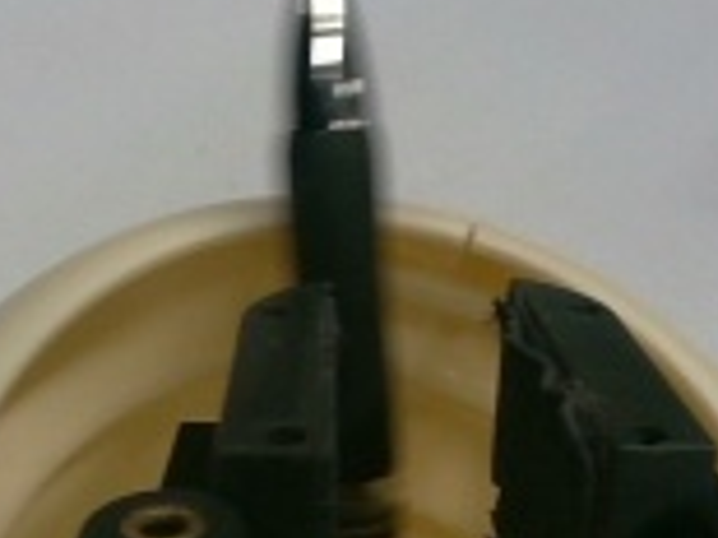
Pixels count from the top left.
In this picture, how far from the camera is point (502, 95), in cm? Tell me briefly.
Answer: From the viewpoint of this photo, point (502, 95) is 30.3 centimetres away.
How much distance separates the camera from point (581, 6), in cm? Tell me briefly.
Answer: Seen from the camera, point (581, 6) lies at a depth of 34.1 centimetres.
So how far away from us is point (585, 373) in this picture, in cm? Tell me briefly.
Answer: Looking through the camera, point (585, 373) is about 8.4 centimetres away.
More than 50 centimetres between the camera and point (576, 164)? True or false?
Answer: False
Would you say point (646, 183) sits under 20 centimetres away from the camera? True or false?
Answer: False
